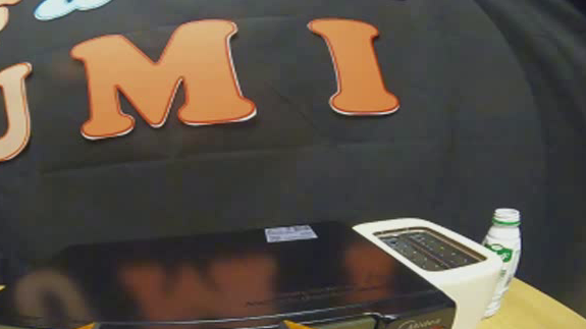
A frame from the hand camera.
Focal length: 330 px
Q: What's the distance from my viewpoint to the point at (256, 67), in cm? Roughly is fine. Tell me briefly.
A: The point at (256, 67) appears at a camera distance of 68 centimetres.
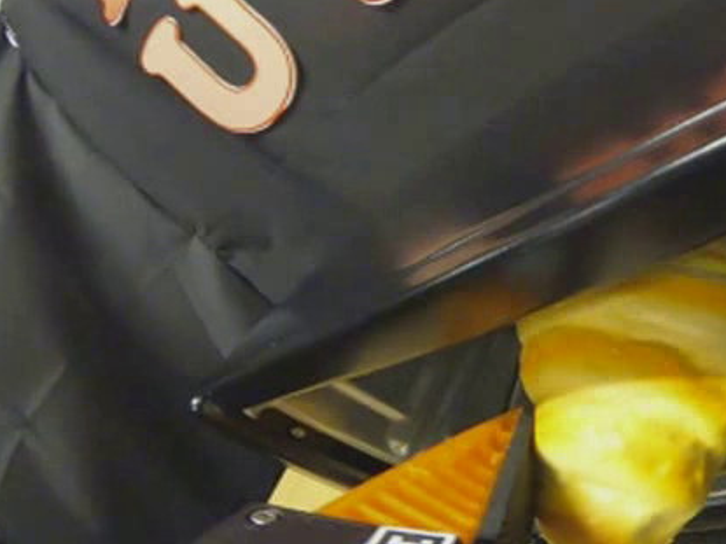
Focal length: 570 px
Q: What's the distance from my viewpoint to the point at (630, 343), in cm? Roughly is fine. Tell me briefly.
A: The point at (630, 343) appears at a camera distance of 12 centimetres.
